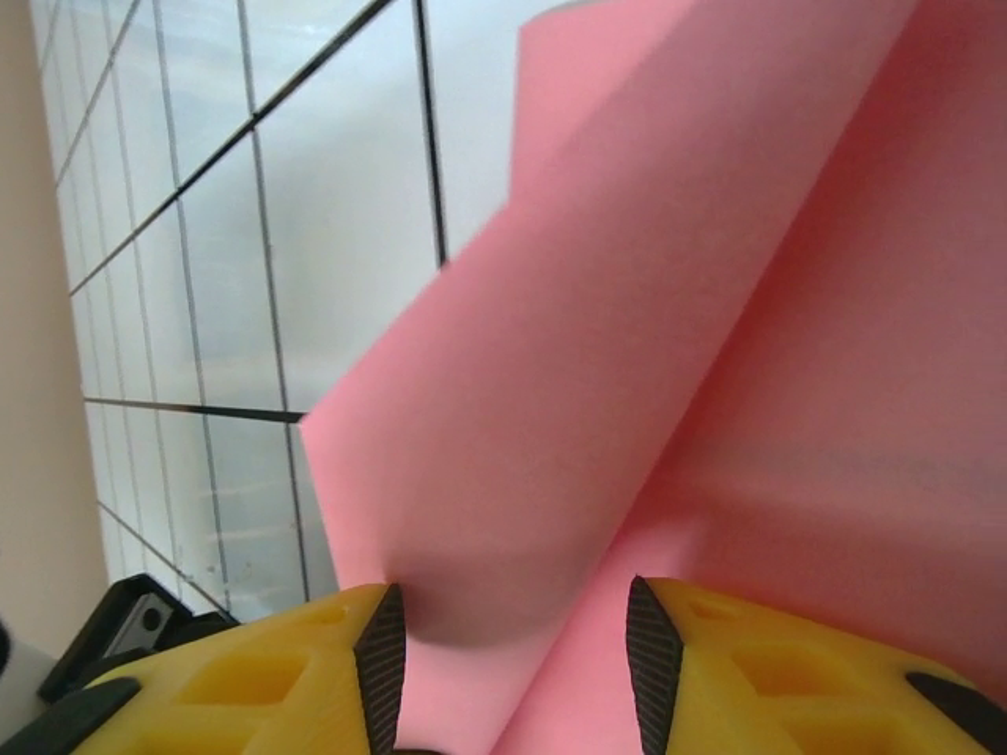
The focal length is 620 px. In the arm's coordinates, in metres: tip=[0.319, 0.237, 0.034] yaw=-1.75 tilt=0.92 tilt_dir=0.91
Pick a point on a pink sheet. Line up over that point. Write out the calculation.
Pink sheet: pixel (826, 483)
Going straight down, the gripper lands at: (550, 599)
Error right in the picture ≈ 0.035 m
Error up in the picture ≈ 0.022 m
Picture right, in the arm's axes = (cos(yaw), sin(yaw)) = (cos(-1.75), sin(-1.75)) = (-0.178, -0.984)
Picture up, in the arm's axes = (-sin(yaw), cos(yaw)) = (0.984, -0.178)
Move = error right × picture right + error up × picture up = 0.035 × (-0.178, -0.984) + 0.022 × (0.984, -0.178) = (0.015, -0.038) m
New position = tip + move = (0.319, 0.237) + (0.015, -0.038) = (0.334, 0.199) m
Length of the move = √(0.015² + (-0.038)²) = 0.041 m
Lined up already (within 0.02 m)? 0.041 ≥ 0.02, so no
